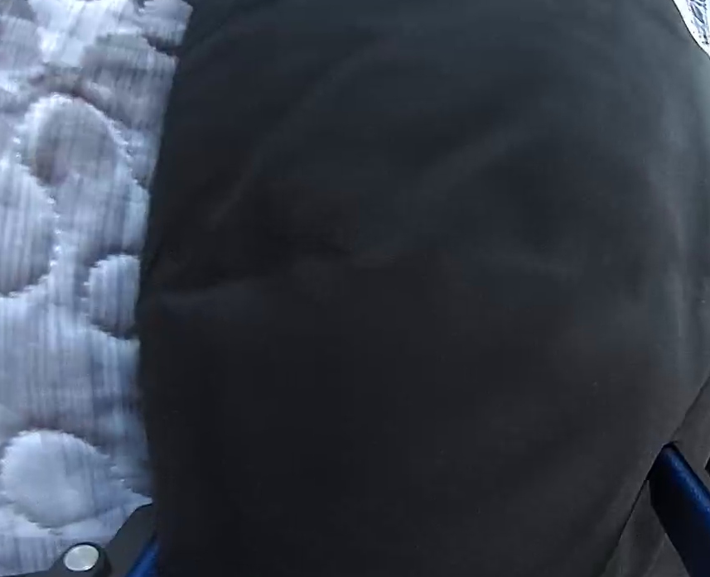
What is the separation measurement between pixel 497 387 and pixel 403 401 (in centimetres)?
1.4

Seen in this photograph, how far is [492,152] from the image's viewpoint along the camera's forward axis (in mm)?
73

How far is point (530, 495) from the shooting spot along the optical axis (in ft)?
0.234

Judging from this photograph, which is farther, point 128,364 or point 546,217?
point 128,364

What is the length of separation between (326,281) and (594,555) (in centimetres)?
6.8

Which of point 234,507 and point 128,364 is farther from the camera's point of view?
point 128,364

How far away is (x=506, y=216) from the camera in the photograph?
0.240 ft

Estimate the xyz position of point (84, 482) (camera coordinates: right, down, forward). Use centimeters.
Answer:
(-5.6, 3.7, 8.6)

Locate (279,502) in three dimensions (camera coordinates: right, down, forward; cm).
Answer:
(-1.2, 3.1, 7.0)

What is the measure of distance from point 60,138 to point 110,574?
8.0cm

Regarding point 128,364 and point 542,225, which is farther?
point 128,364

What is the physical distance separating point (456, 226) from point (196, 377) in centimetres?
4.6

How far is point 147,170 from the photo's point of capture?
100 millimetres

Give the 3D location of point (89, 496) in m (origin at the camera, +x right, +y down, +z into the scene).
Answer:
(-0.055, 0.040, 0.087)

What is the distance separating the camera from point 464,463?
7.0cm

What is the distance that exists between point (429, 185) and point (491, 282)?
0.017m

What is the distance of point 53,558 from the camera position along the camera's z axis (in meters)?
0.079

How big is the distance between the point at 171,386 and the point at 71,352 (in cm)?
2.6

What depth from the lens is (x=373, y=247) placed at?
73 millimetres

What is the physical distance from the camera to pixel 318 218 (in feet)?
0.243

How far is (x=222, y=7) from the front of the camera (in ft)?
0.281
